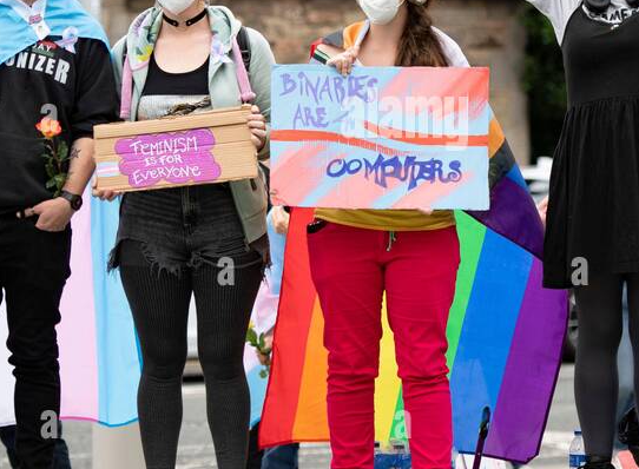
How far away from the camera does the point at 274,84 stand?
21.2 ft

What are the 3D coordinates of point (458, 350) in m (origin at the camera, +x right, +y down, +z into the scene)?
(0.50, 0.42, 7.31)

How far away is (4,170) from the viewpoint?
252 inches

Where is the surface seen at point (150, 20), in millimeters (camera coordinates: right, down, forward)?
(-552, -699, 6632)

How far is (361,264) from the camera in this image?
647cm

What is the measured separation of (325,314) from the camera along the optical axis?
21.4ft

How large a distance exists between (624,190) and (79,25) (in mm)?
1843

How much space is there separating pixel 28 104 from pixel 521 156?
17.1 meters

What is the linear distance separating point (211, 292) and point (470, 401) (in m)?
1.30

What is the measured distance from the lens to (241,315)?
6484 millimetres

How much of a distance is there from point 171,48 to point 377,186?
82 cm

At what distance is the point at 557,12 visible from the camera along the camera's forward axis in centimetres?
651

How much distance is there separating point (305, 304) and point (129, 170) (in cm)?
122

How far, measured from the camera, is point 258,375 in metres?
7.72

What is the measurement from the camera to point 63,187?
21.3 ft

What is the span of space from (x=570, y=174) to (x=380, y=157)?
0.61 metres

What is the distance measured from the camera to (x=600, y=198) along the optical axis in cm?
634

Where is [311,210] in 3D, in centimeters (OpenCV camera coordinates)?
(-3, -8, 709)
